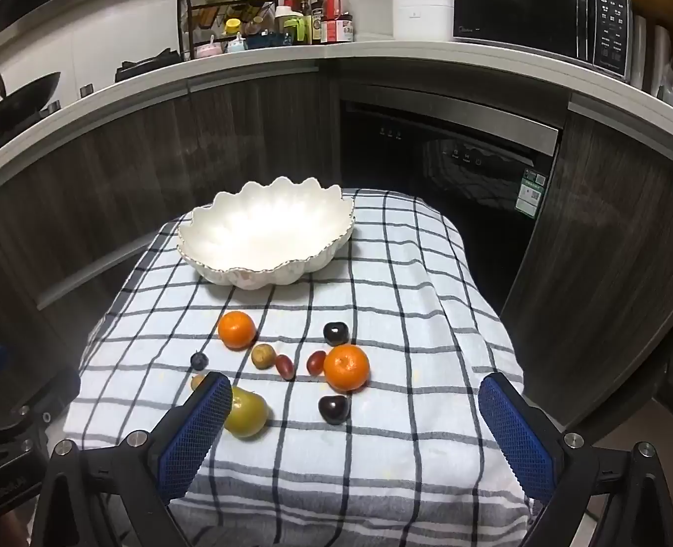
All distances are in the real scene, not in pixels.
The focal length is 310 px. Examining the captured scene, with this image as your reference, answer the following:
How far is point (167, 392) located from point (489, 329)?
1.281 ft

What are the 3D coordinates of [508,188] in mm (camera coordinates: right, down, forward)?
(319, -162, 491)

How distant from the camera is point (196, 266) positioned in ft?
1.216

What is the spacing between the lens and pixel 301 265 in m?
0.374

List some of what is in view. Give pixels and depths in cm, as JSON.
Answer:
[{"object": "checked cloth", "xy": [401, 428], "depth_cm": 25.5}, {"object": "green citrus", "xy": [247, 413], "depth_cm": 24.0}, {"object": "white scalloped bowl", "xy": [267, 237], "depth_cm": 52.3}, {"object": "dishwasher", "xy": [475, 166], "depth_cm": 53.1}]

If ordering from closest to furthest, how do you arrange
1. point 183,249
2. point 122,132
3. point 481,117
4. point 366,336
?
point 366,336, point 183,249, point 481,117, point 122,132

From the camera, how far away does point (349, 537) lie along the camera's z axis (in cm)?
19.5

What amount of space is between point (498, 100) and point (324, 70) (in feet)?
1.691

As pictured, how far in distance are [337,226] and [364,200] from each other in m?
0.147

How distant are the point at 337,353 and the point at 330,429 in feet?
0.248

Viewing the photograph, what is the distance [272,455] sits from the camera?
240 millimetres

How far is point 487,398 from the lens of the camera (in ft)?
0.314

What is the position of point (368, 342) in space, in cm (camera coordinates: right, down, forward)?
(3.7, 7.9, 34.2)

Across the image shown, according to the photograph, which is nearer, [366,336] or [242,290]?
[366,336]

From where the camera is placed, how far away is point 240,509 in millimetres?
220

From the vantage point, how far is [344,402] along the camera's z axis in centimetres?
26.5

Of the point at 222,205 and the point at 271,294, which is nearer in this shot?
the point at 271,294

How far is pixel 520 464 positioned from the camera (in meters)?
0.066
